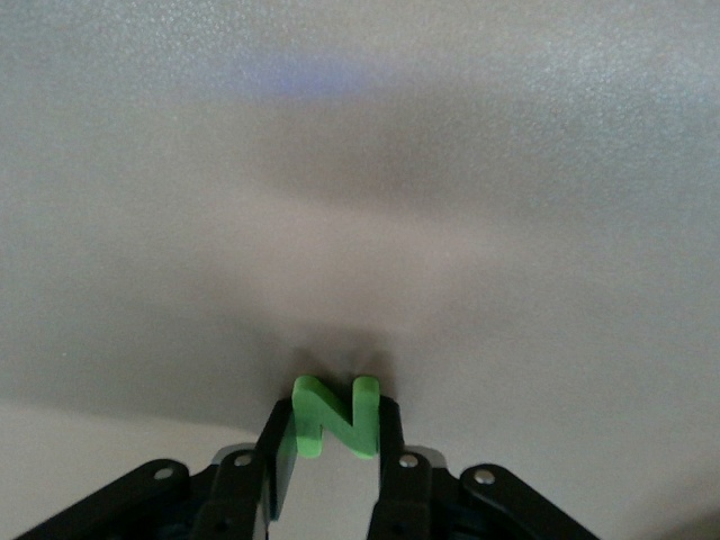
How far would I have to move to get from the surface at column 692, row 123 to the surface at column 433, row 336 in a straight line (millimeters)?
93
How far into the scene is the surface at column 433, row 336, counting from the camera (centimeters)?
14.4
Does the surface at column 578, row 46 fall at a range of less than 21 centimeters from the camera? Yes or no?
yes
